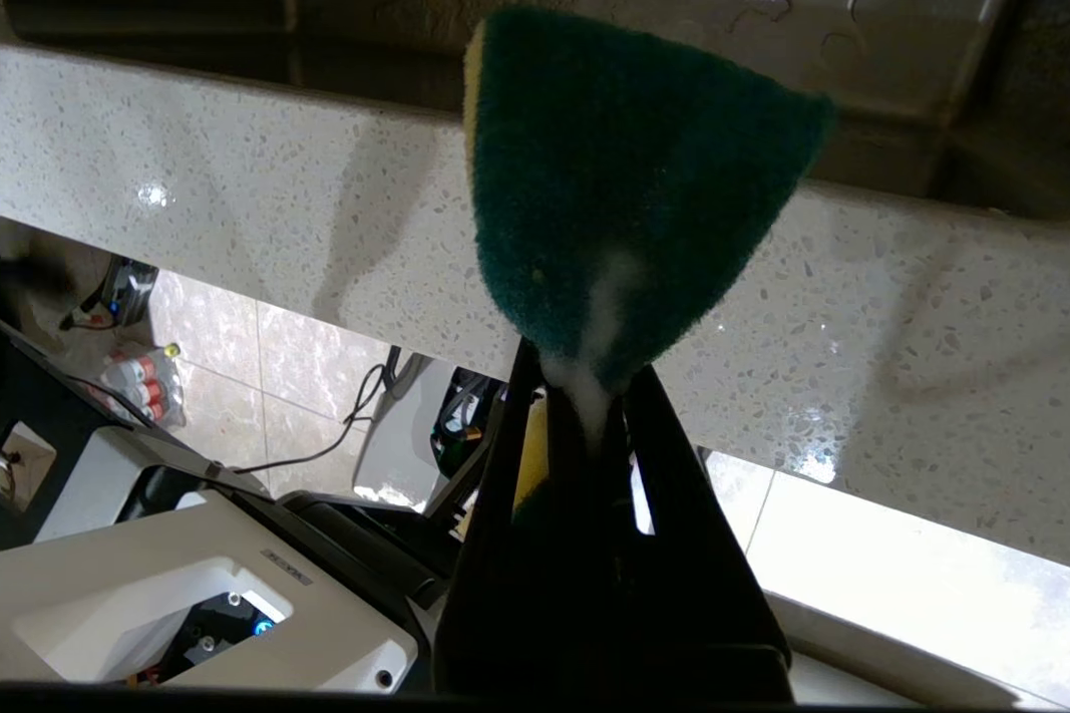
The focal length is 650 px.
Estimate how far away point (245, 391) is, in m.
1.689
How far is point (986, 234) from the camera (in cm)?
18.8
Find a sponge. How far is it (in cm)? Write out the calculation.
Position in the image: (641, 146)
Endpoints: (542, 362), (666, 41)
Span in the image = √((666 − 542)² + (362 − 41)²) = 344 px
Physical span ≈ 4.9 cm
Distance from the camera = focal length × physical span ÷ span in the image = 650 × 4.9 ÷ 344 = 9.3 cm
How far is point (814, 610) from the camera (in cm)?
122.4
